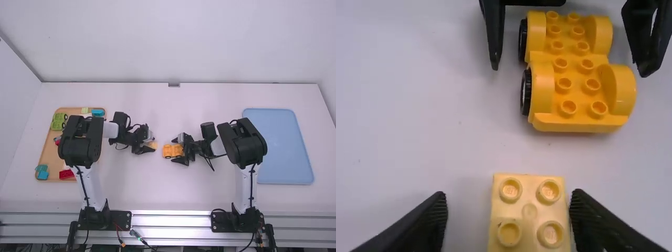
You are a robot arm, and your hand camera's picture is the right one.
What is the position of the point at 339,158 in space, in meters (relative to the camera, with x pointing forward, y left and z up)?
(0.110, 0.091, -0.016)

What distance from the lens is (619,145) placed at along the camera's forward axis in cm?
12.5

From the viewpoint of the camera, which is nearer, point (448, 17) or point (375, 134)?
point (375, 134)

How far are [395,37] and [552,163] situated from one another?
150mm

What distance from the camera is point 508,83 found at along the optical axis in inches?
5.63

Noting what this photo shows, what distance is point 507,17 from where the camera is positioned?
0.180 meters

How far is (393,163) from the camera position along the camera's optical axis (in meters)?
0.111

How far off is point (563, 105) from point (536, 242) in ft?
0.223

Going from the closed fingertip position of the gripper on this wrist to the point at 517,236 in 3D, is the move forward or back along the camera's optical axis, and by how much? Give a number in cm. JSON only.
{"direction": "back", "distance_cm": 1.8}

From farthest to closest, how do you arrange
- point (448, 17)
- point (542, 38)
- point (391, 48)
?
point (448, 17) → point (391, 48) → point (542, 38)

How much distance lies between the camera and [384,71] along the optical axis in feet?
0.462

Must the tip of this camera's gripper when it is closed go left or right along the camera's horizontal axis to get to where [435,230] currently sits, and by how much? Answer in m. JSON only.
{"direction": "left", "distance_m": 0.029}

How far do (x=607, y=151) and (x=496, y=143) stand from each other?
0.067 metres

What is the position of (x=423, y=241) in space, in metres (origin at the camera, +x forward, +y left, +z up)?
(0.071, 0.030, -0.040)

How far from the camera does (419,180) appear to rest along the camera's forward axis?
10.7 centimetres

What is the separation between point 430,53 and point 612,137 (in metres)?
0.139

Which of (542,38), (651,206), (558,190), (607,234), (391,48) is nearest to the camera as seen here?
(607,234)

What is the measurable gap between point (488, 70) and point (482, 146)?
0.197 ft

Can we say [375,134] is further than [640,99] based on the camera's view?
No

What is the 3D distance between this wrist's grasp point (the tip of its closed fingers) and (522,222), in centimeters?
1.5

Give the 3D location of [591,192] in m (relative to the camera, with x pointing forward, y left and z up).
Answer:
(0.110, -0.045, -0.035)

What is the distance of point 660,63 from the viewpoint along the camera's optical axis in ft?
0.396

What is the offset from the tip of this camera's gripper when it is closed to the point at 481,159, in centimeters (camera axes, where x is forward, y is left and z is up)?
(2.0, 1.6, 1.7)

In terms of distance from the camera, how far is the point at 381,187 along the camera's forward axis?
10.4 cm

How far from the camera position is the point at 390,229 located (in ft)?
0.200

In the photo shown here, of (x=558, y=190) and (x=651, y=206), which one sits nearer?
(x=558, y=190)

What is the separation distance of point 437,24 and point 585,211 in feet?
0.565
